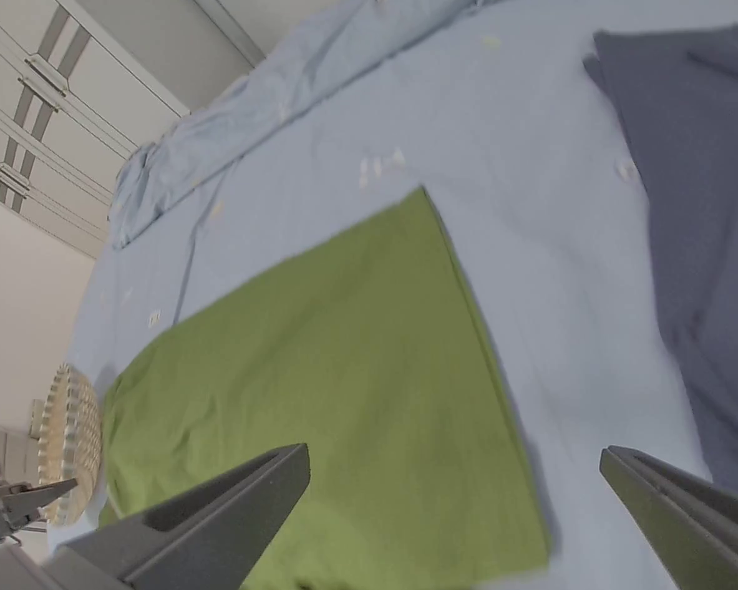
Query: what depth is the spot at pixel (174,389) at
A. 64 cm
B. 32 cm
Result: B
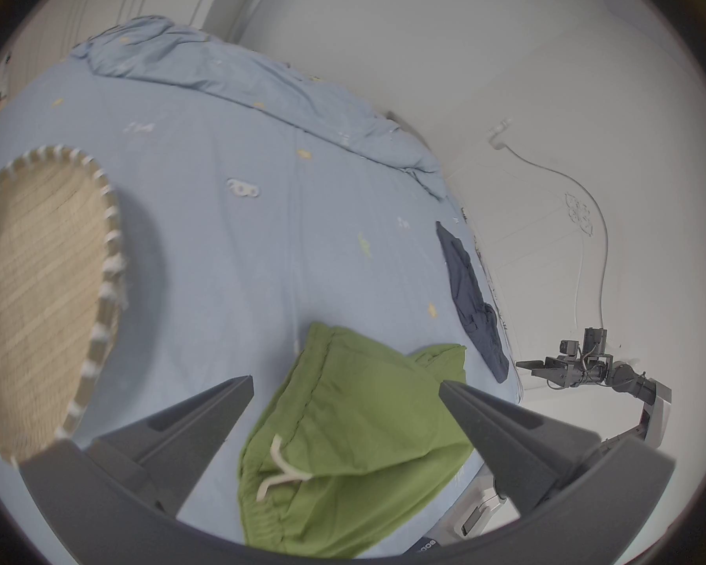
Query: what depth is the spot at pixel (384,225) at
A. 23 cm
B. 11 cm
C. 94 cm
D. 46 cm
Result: D
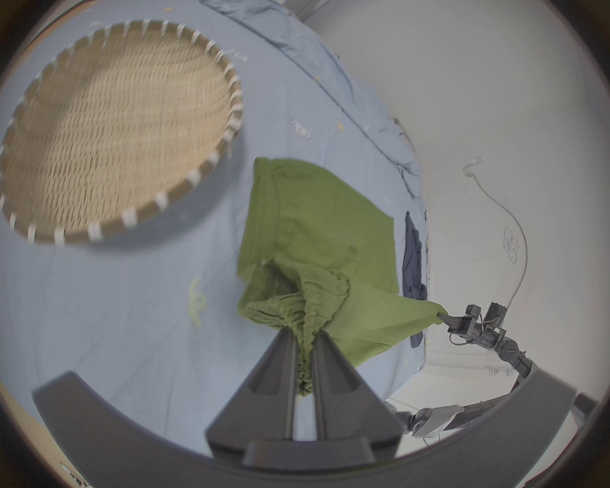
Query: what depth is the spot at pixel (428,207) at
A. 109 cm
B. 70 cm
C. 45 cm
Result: A
